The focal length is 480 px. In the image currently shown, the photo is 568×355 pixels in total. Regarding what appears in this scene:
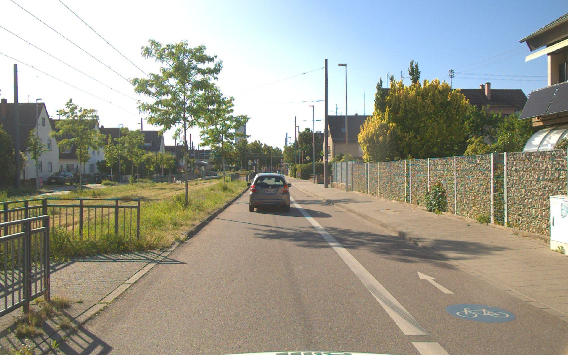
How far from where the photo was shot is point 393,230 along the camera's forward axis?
1329 cm

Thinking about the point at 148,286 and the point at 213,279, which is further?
the point at 213,279

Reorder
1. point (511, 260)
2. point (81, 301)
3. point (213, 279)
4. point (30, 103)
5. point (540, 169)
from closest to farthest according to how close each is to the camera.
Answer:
1. point (81, 301)
2. point (213, 279)
3. point (511, 260)
4. point (540, 169)
5. point (30, 103)

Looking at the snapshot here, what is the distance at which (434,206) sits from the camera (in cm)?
1707

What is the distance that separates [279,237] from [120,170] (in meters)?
68.1

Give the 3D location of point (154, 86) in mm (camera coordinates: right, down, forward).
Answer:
(-4744, -2979, 16889)

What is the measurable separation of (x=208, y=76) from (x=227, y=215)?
16.4 feet

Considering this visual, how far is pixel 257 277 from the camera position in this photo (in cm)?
742

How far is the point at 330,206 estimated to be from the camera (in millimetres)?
22899

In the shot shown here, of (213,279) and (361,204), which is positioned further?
(361,204)

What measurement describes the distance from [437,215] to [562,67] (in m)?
7.92

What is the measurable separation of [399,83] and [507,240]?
2307 cm

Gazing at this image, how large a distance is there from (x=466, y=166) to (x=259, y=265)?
8.77 m

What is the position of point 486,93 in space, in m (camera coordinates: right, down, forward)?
(24.84, -9.74, 60.10)

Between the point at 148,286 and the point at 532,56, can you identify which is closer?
the point at 148,286

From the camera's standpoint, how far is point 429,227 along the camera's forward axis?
518 inches

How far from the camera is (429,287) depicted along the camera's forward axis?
687 cm

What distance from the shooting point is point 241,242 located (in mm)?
10895

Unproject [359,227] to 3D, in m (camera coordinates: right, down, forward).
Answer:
(2.10, 1.51, 14.22)

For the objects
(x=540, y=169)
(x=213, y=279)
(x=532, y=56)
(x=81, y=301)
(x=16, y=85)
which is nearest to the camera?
(x=81, y=301)

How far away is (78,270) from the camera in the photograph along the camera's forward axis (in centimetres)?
769

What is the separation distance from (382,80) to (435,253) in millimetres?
22562

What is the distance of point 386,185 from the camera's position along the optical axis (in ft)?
80.4
